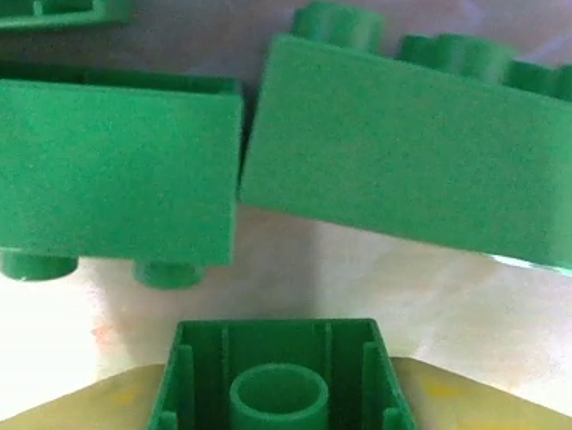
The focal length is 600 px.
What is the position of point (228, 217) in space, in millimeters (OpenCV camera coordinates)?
(-6, 0, 67)

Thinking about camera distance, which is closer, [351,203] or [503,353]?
[351,203]

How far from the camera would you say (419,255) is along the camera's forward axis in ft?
0.339

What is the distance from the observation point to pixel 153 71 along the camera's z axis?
0.092 meters

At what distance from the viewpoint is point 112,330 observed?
104mm

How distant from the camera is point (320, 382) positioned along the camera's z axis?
83 millimetres

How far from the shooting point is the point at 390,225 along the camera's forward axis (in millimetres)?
68

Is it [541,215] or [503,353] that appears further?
[503,353]

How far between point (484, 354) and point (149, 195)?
72 mm

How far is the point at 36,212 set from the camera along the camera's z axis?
0.065 meters

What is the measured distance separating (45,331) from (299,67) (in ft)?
0.226

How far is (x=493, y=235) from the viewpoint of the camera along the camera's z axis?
0.226ft

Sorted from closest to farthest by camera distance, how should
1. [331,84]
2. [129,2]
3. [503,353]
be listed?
[331,84], [129,2], [503,353]

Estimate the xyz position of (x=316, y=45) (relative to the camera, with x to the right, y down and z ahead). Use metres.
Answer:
(0.003, -0.018, 0.061)

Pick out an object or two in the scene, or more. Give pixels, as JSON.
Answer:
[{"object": "small green brick", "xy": [280, 404]}]

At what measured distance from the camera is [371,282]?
0.342 ft

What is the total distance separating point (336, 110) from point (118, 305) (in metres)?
0.058

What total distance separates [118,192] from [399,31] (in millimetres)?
52
